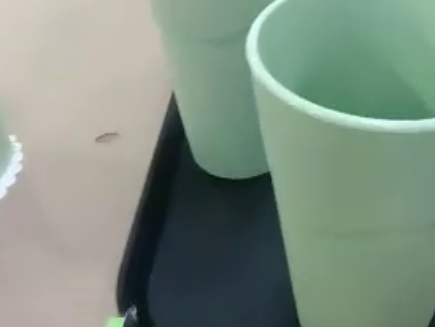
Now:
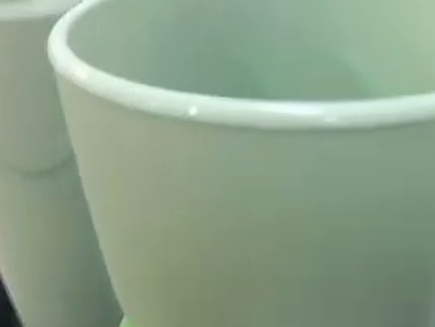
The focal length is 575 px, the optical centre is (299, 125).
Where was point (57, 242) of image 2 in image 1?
[223, 88]
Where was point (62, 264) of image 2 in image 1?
[225, 104]
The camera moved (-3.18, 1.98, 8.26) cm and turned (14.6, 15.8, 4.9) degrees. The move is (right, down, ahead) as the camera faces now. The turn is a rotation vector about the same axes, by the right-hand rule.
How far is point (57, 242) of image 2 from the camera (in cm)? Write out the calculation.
Same point in image 1: (223, 88)
Lens distortion: too large to triangulate
Estimated depth ≈ 18.9 cm
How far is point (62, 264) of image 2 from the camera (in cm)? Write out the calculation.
Same point in image 1: (225, 104)
Lens distortion: too large to triangulate
Estimated depth ≈ 19.4 cm
